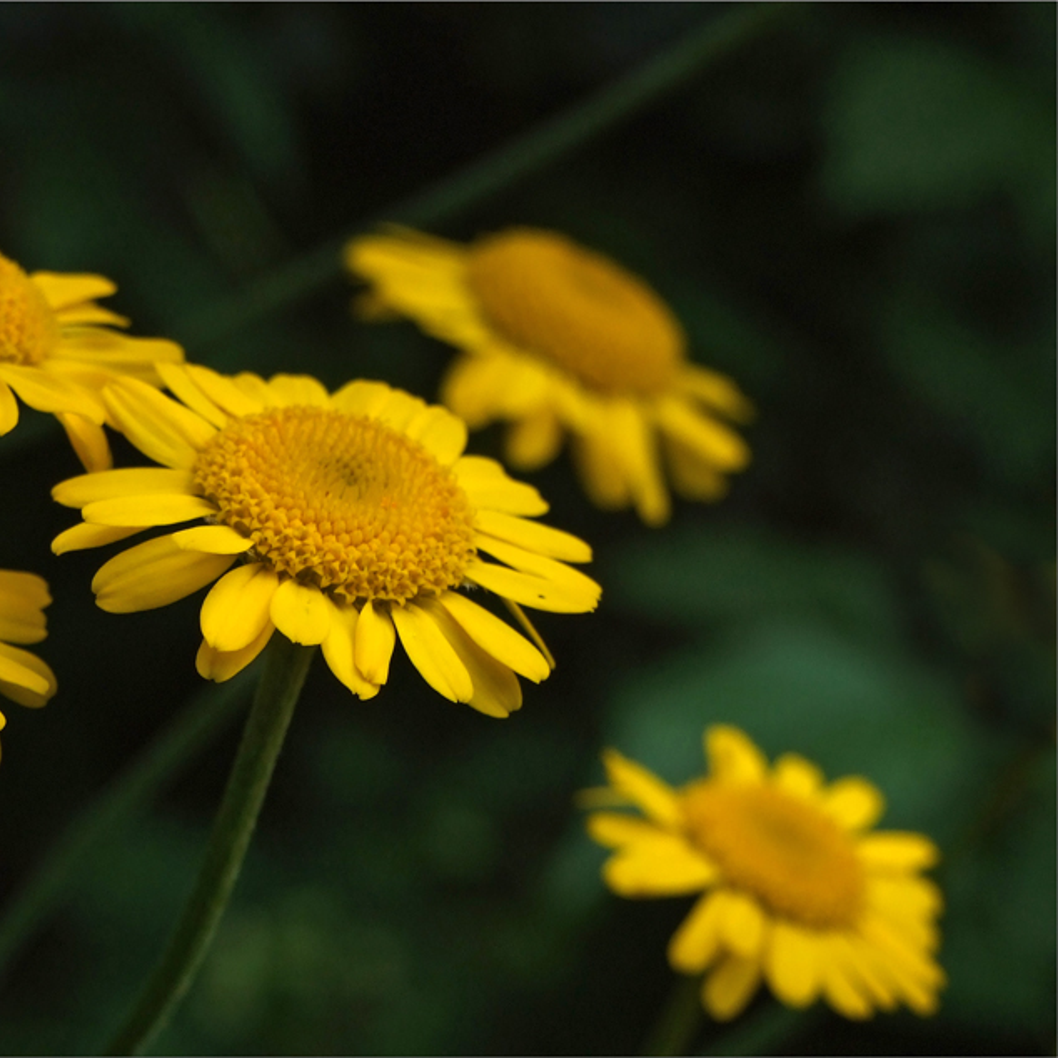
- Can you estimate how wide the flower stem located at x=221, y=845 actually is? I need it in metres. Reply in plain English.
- Measured across, the flower stem located at x=221, y=845 comes to 0.002 m.
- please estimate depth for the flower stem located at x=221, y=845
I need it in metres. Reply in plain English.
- The flower stem located at x=221, y=845 has a depth from the camera of 0.123 m.
